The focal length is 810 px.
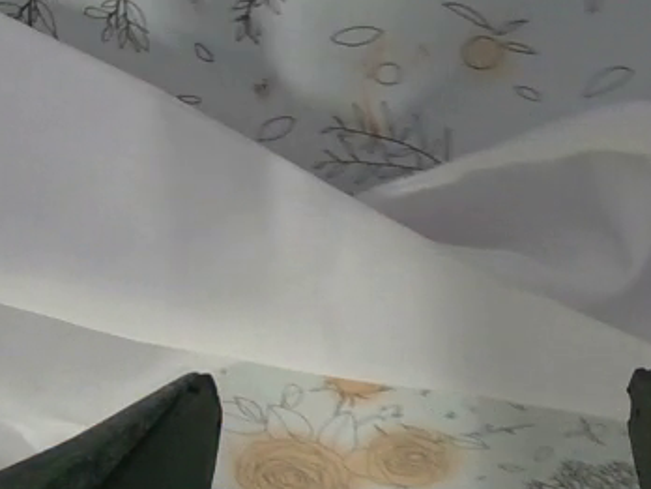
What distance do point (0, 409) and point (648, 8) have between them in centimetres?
20.3

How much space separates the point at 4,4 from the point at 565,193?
0.456 feet

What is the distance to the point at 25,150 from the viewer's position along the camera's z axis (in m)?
0.188

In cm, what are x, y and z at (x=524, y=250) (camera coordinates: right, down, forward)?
(5.3, 0.2, 20.8)

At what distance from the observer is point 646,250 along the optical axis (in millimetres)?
202

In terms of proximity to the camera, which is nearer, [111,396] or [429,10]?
[429,10]

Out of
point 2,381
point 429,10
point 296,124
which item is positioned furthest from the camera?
point 2,381

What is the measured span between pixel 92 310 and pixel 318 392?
0.082m

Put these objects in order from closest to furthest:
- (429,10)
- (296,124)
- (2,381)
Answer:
(429,10) < (296,124) < (2,381)

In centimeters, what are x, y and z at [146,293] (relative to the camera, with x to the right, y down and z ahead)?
(-4.0, 1.1, 19.1)

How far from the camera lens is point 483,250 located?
205 millimetres

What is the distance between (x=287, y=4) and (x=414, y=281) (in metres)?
0.069

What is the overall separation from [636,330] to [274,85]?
11.8 centimetres

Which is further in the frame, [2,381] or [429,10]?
[2,381]

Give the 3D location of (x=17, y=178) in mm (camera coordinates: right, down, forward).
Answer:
(-67, -14, 188)

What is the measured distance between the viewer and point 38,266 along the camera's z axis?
18.9 cm

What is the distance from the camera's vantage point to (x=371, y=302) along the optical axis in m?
0.194

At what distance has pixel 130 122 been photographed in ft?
0.610

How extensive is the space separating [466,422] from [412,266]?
81 millimetres

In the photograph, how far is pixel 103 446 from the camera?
106 mm

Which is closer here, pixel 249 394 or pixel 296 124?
pixel 296 124

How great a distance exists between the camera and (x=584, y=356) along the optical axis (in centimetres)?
20.2

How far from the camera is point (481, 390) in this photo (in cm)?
20.6
